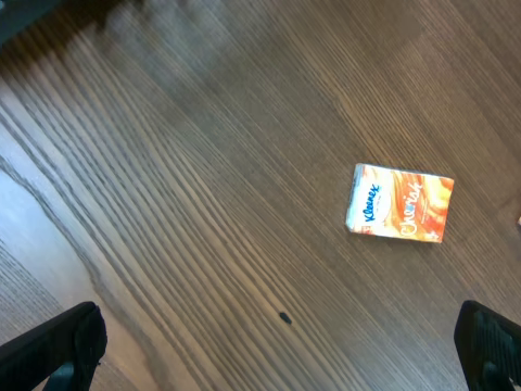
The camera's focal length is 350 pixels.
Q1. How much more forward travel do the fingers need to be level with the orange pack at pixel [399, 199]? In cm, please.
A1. 16.5

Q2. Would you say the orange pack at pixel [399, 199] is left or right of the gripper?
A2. right

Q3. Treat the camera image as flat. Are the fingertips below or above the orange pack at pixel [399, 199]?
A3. below

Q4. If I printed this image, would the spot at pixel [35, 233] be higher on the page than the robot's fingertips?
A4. yes

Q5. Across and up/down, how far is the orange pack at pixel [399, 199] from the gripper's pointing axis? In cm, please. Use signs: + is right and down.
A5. (9.0, 4.6)

